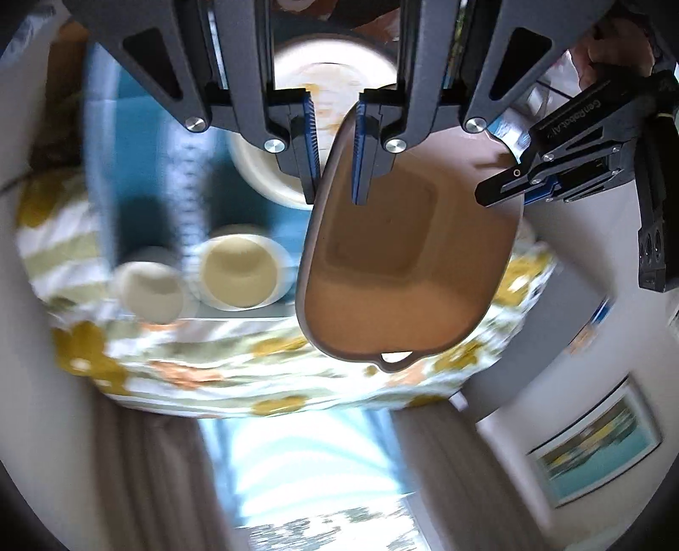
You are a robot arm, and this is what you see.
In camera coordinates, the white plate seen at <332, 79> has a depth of 225 mm.
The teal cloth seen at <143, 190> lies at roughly 245 mm from the camera.
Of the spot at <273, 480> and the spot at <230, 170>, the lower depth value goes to the spot at <230, 170>.
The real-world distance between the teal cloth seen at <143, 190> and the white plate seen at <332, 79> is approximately 256 mm.
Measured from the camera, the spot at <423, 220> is 198 mm away.
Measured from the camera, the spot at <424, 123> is 65 mm away.
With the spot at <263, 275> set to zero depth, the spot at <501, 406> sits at 806 mm.
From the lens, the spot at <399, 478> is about 1087 mm away.
